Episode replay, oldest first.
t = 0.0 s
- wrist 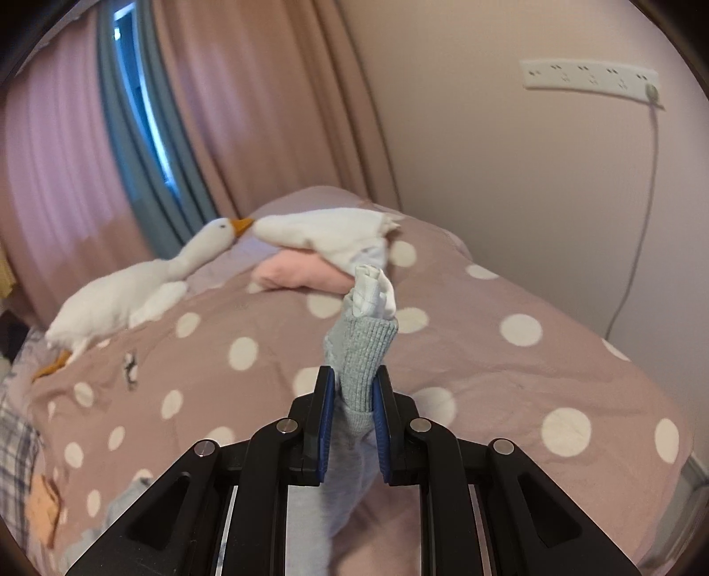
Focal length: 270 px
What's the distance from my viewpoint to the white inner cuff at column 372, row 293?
4.5 in
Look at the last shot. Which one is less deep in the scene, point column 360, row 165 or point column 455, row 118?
point column 455, row 118
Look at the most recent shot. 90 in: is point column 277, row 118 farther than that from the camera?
no
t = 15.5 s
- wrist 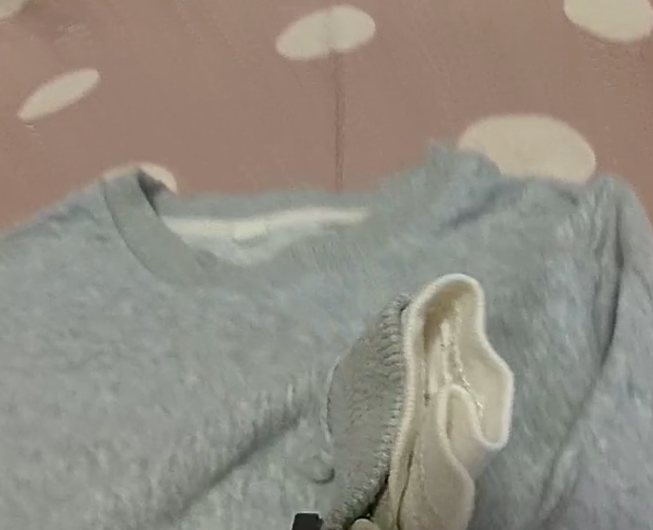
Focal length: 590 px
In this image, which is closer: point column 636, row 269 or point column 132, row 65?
point column 636, row 269
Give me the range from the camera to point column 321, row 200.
9.8 in
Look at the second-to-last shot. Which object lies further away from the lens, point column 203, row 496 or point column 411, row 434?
point column 411, row 434
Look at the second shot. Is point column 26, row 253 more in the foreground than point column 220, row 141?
yes
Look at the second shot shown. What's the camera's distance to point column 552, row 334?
6.0 in
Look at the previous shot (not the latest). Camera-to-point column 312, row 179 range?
47.5 in
